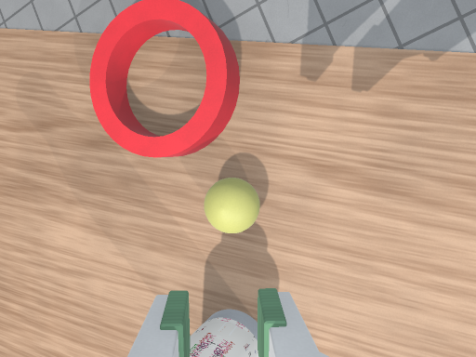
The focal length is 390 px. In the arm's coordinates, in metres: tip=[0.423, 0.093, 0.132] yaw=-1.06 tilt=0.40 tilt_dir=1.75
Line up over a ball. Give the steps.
Ball: at (231, 205)
Spot straight below the gripper: (305, 230)
Gap right in the image ≈ -0.038 m
Gap up in the image ≈ 0.019 m
Image right, in the arm's axes = (cos(yaw), sin(yaw)) = (cos(-1.06), sin(-1.06)) = (0.489, -0.872)
Image up, in the arm's axes = (-sin(yaw), cos(yaw)) = (0.872, 0.489)
Move = gap right * image right + gap up * image up = -0.038 * (0.489, -0.872) + 0.019 * (0.872, 0.489) = (-0.002, 0.042) m
New position = tip + move = (0.423, 0.093) + (-0.002, 0.042) = (0.421, 0.135) m
Distance to move = sqrt((-0.002)^2 + 0.042^2) = 0.042 m
Lined up to begin with (within 0.02 m)? 0.042 >= 0.02, so no
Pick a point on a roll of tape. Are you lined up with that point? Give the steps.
Roll of tape: at (119, 61)
Spot straight below the gripper: (305, 230)
Gap right in the image ≈ -0.130 m
Gap up in the image ≈ 0.116 m
Image right, in the arm's axes = (cos(yaw), sin(yaw)) = (cos(-1.06), sin(-1.06)) = (0.489, -0.872)
Image up, in the arm's axes = (-sin(yaw), cos(yaw)) = (0.872, 0.489)
Move = gap right * image right + gap up * image up = -0.130 * (0.489, -0.872) + 0.116 * (0.872, 0.489) = (0.038, 0.170) m
New position = tip + move = (0.423, 0.093) + (0.038, 0.170) = (0.461, 0.263) m
Distance to move = sqrt(0.038^2 + 0.170^2) = 0.174 m
Lined up (within 0.02 m)? 0.174 >= 0.02, so no
